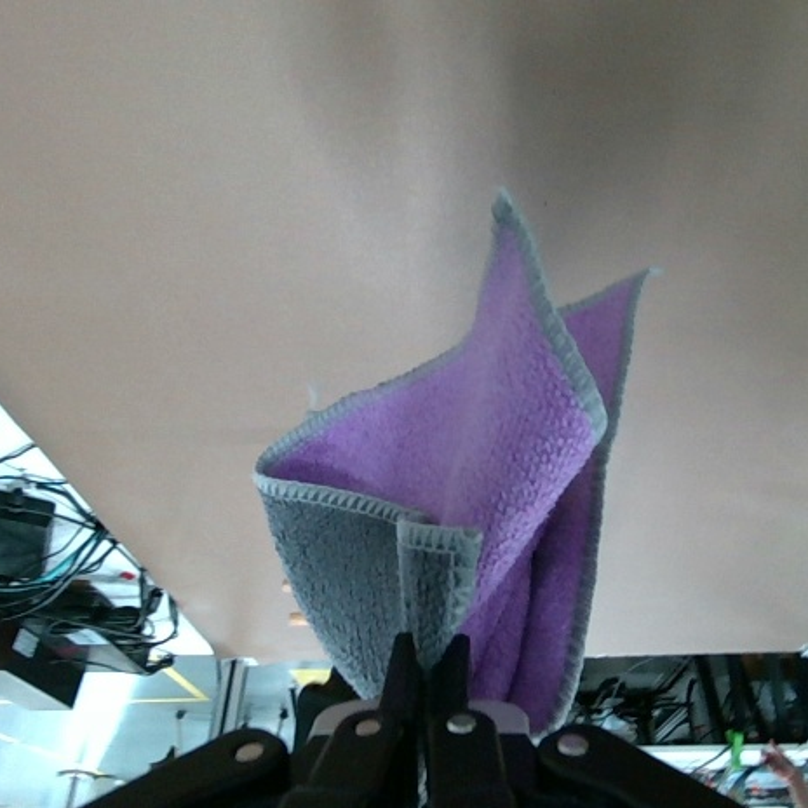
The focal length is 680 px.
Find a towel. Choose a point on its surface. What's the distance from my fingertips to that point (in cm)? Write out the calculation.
Where the fingertips would meet: at (433, 666), depth ≈ 16.4 cm
Towel: at (432, 504), depth ≈ 16.7 cm
Ahead = object depth - fingertip depth = 16.7 - 16.4 = 0.3 cm
Right of the fingertips ≈ 0.0 cm
Down from the fingertips ≈ -3.9 cm
Total distance = sqrt(ahead^2 + right^2 + down^2) = sqrt(0.3^2 + 0.0^2 + (-3.9)^2) = 3.9 cm
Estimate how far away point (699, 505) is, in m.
0.856
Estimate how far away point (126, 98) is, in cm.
42.3
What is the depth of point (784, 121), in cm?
44.4
